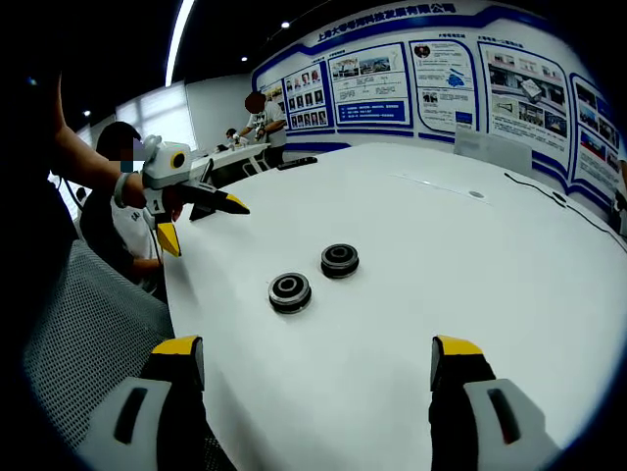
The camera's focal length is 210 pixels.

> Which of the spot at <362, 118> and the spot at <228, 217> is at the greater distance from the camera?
the spot at <362, 118>
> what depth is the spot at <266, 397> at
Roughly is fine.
12 cm
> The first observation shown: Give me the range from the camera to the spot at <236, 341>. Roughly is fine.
17 cm
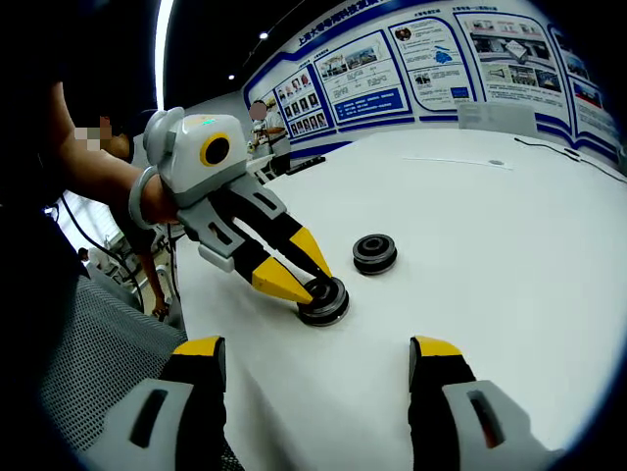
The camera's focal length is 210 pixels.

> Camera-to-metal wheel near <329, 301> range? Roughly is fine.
15 cm
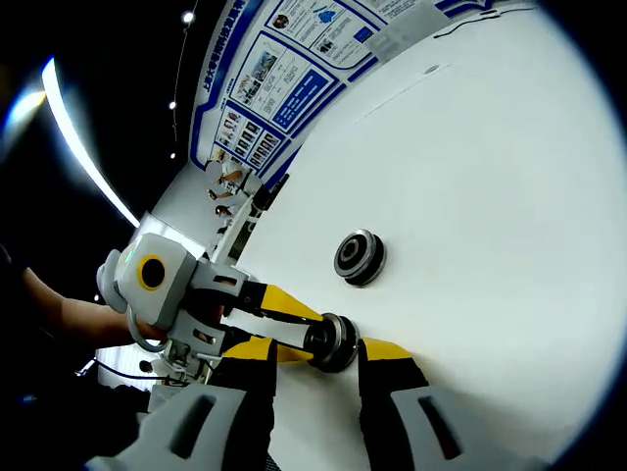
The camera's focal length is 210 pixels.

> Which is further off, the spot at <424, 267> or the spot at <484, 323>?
the spot at <424, 267>
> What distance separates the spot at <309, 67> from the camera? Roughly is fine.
160 cm
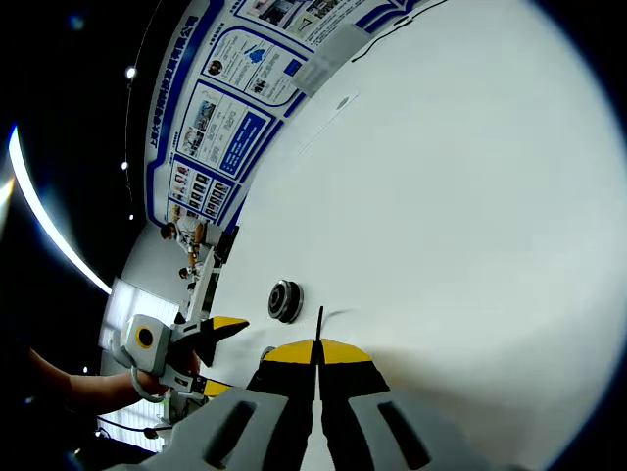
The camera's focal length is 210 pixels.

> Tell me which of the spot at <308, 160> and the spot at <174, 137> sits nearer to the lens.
the spot at <308, 160>
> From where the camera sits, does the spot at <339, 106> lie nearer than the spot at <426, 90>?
no
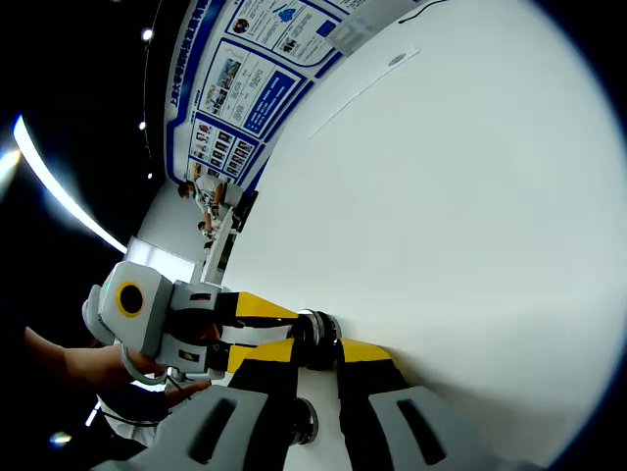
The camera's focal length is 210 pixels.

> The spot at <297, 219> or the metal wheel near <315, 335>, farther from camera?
the spot at <297, 219>
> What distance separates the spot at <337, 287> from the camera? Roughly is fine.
15 cm
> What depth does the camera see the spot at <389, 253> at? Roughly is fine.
12 cm
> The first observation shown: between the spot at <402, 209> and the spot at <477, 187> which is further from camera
the spot at <477, 187>
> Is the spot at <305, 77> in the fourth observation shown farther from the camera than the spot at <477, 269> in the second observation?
yes
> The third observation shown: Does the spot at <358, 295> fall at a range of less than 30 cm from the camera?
yes
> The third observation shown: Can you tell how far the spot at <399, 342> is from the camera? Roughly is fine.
11 cm
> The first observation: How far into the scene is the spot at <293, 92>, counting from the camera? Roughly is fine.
285 cm
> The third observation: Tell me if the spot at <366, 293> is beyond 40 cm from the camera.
no
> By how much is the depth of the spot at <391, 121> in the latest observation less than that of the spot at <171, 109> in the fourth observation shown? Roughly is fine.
149 cm
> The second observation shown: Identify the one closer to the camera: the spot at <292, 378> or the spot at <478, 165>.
the spot at <292, 378>
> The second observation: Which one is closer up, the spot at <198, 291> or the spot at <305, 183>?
the spot at <198, 291>
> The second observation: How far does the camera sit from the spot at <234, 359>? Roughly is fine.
15 cm
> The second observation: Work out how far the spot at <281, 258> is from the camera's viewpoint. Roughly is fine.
26 cm
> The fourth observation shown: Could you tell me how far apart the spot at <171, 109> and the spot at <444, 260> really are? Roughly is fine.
292 cm
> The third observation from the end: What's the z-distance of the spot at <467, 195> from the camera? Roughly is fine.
11 cm
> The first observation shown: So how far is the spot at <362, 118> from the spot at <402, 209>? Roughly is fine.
247 cm
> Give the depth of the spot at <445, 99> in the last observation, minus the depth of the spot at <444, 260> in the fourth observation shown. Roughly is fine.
2 cm
